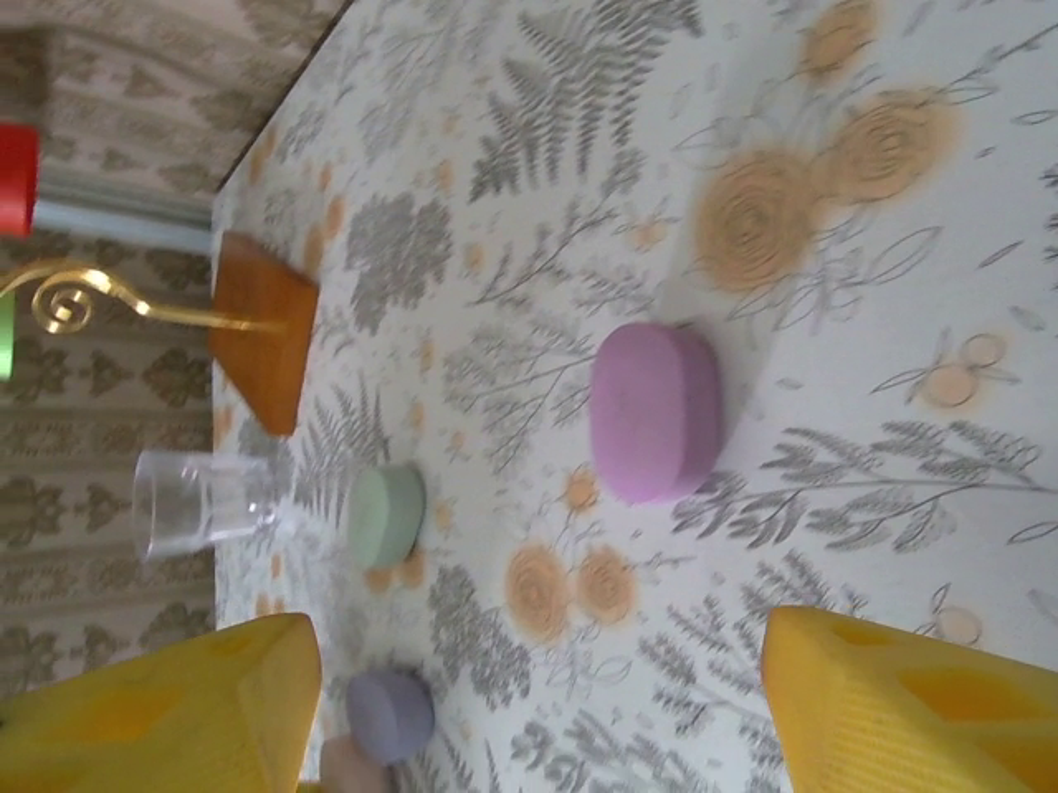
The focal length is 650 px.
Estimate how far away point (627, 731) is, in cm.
23.8
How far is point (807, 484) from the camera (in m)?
0.190
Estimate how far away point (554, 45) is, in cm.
28.3
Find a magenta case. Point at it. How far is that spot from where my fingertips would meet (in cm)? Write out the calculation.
Where the fingertips would meet: pixel (541, 641), depth ≈ 9.3 cm
Magenta case: pixel (653, 410), depth ≈ 20.1 cm
Ahead = object depth − fingertip depth = 20.1 − 9.3 = 10.8 cm
Right of the fingertips ≈ 3.6 cm
Down from the fingertips ≈ -3.1 cm
Straight-line distance = √(ahead² + right² + down²) = √(10.8² + 3.6² + (-3.1)²) = 11.8 cm
